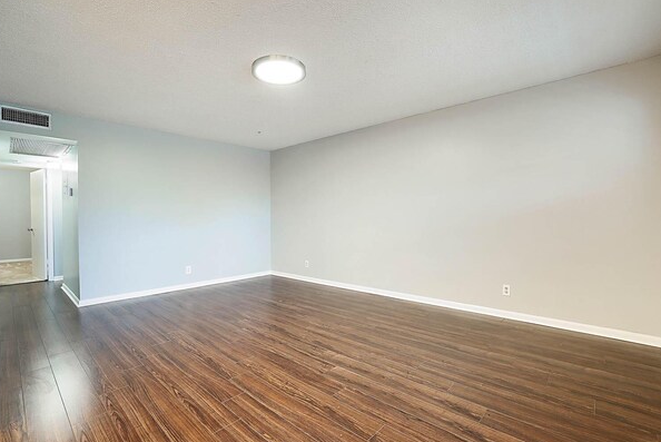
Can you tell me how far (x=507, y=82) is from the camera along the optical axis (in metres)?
3.19

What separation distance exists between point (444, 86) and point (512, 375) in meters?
2.71

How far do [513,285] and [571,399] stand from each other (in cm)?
162

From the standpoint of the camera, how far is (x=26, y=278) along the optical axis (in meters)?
5.77

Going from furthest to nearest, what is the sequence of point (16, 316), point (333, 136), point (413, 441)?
point (333, 136) > point (16, 316) > point (413, 441)

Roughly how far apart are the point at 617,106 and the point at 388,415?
338cm

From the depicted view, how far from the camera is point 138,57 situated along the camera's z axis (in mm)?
2474

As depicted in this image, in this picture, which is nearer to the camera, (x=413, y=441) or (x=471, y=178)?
(x=413, y=441)

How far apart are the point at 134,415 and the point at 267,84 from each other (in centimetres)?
289

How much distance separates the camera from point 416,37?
2326 mm

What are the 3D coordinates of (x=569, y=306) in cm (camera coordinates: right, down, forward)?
(239, 86, 313)

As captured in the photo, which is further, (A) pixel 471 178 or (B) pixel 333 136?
(B) pixel 333 136

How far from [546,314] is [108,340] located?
4398 mm

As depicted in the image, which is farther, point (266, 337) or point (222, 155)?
point (222, 155)

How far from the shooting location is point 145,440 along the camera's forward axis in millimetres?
1537

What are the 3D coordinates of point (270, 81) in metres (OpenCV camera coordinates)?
(-0.56, -1.31, 2.86)

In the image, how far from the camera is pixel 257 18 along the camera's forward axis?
2.06 m

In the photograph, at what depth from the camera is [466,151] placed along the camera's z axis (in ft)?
12.4

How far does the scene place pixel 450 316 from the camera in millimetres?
3547

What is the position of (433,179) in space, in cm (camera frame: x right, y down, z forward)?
(134, -54, 404)

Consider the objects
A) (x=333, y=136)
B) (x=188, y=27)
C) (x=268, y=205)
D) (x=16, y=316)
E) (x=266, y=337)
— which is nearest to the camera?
(x=188, y=27)

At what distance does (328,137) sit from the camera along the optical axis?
5.23 m

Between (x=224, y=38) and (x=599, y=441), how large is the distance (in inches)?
133
